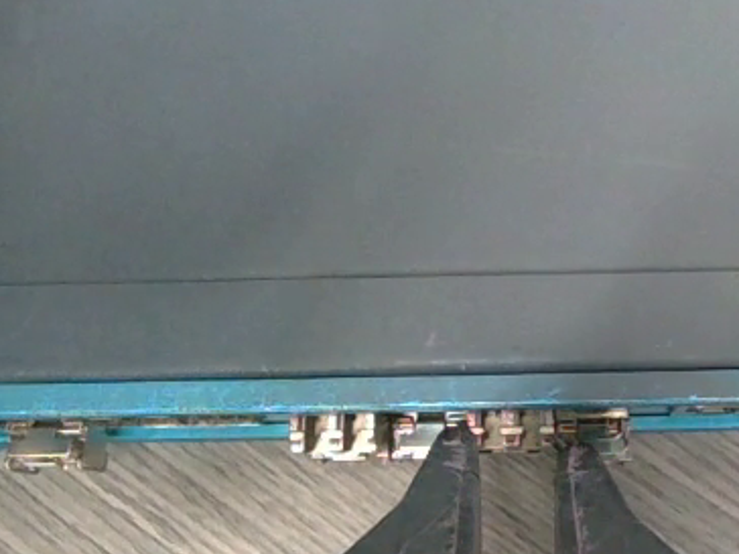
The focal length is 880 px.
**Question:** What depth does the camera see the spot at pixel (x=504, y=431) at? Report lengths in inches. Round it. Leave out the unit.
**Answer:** 5

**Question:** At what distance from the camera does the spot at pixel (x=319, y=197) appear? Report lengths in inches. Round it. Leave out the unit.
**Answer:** 6

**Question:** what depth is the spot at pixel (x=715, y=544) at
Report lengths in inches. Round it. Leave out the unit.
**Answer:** 6

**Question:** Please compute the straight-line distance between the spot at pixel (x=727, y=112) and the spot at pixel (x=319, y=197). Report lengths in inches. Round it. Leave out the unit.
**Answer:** 3

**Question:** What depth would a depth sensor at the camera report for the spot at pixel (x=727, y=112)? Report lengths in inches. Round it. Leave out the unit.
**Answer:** 5

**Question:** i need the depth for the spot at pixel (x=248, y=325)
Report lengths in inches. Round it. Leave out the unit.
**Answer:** 6

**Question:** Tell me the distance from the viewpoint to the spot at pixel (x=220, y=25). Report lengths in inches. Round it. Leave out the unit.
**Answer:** 6

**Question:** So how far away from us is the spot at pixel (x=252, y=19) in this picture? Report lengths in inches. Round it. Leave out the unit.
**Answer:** 6

